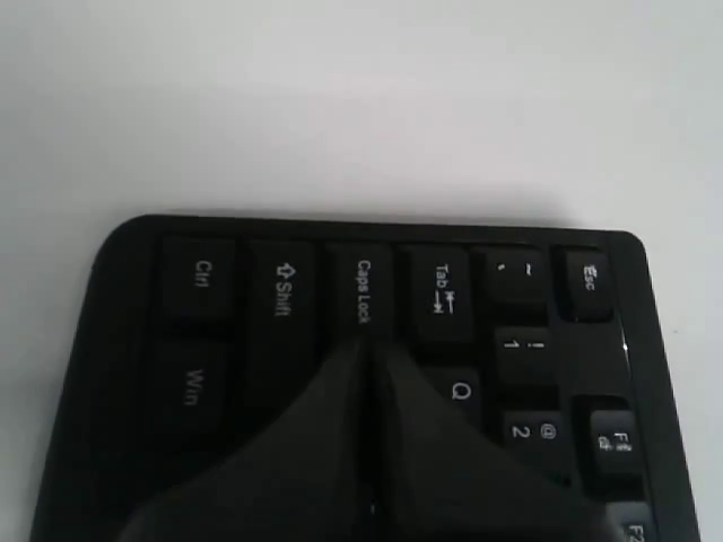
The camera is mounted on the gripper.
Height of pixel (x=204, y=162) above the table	0.0 cm
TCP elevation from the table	2.2 cm
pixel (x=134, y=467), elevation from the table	1.6 cm
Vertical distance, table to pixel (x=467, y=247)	1.8 cm
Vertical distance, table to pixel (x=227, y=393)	1.7 cm
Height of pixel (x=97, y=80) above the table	0.0 cm
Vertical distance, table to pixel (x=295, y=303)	1.9 cm
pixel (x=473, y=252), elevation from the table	1.9 cm
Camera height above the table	14.5 cm
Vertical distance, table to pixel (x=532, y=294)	2.0 cm
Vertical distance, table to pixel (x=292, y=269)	1.9 cm
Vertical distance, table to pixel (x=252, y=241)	1.7 cm
